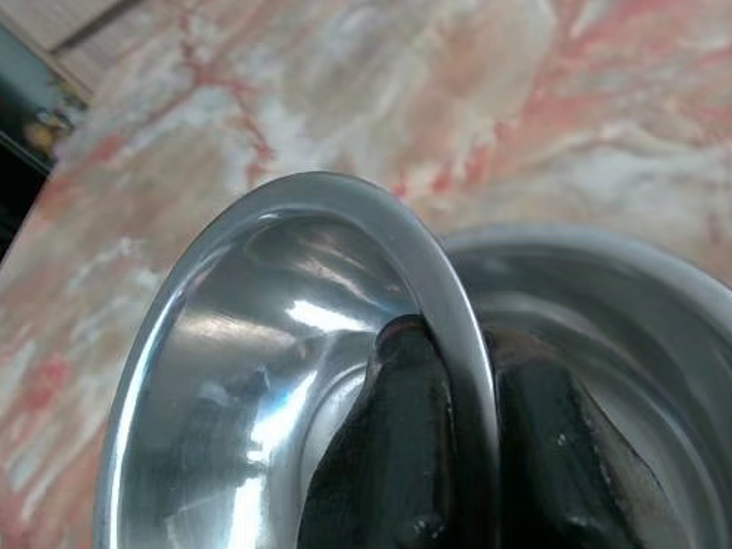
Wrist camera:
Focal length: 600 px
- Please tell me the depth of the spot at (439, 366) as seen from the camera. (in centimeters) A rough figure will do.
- 7 cm
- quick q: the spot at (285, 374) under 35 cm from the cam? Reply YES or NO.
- YES
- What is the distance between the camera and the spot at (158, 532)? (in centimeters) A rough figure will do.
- 14 cm
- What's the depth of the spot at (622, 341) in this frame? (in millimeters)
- 140 mm
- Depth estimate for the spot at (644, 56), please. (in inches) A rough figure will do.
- 10 in
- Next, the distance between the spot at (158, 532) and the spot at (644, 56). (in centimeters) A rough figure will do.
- 25 cm
